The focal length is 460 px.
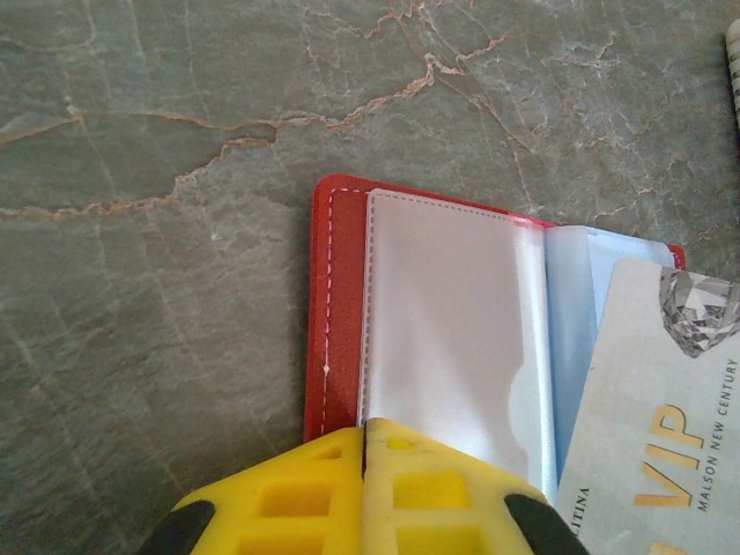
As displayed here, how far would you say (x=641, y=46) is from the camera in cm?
19.4

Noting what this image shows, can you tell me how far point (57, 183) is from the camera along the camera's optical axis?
2.97 inches

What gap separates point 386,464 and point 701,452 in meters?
0.078

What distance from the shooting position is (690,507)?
0.328 feet

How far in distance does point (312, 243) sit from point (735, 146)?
0.257m

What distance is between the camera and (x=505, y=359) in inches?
4.50

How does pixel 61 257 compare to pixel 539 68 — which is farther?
pixel 539 68

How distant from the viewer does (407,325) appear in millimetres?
100

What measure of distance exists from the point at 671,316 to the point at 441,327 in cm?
5.7

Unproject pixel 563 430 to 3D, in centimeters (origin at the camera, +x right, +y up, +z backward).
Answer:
(5.3, -4.0, -12.0)

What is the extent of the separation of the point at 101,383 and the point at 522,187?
0.398 feet

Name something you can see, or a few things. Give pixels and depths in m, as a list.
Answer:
- credit card [653, 444]: 0.105 m

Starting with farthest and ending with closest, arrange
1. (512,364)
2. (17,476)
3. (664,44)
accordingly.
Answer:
(664,44) > (512,364) > (17,476)

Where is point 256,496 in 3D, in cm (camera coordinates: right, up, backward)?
(-1.6, -3.1, -6.5)

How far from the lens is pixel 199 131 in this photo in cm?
8.9

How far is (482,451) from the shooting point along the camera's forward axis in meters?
0.108

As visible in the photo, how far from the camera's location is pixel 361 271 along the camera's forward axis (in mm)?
96

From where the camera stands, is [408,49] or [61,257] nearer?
[61,257]
